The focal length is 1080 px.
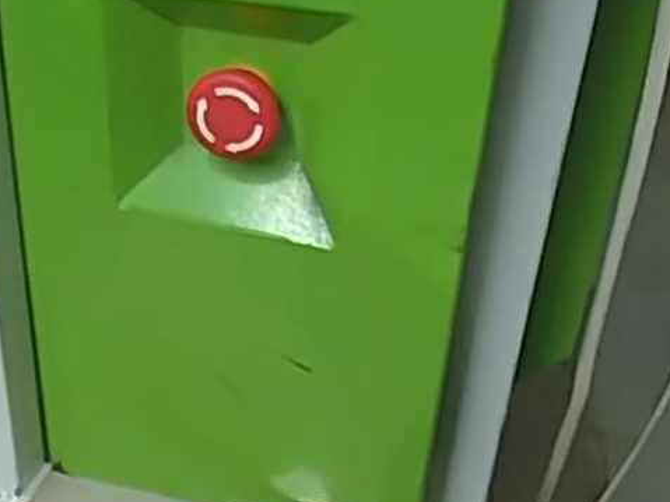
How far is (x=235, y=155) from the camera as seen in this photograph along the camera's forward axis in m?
0.44

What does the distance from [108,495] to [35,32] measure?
25.3 centimetres

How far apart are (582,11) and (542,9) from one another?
36 mm

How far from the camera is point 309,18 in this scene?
41.1 centimetres

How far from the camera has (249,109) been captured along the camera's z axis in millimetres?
428

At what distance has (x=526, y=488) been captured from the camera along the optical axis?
1203 millimetres

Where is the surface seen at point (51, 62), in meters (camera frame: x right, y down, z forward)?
(-0.111, -0.074, 0.419)

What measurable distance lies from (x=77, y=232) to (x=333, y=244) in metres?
0.12

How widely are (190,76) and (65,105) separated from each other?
0.06 m

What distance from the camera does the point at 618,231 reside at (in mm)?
590

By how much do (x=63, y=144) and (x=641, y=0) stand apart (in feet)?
0.82

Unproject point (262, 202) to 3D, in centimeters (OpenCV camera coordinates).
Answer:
(-3.1, -2.1, 45.7)

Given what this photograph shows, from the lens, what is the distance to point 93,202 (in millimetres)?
460

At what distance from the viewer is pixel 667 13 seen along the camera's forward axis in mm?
506

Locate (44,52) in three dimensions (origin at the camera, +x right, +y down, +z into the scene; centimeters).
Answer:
(-11.4, -7.8, 41.8)

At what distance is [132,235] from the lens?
1.551 feet

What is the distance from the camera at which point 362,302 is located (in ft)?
1.54

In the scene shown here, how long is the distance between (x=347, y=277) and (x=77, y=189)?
121mm
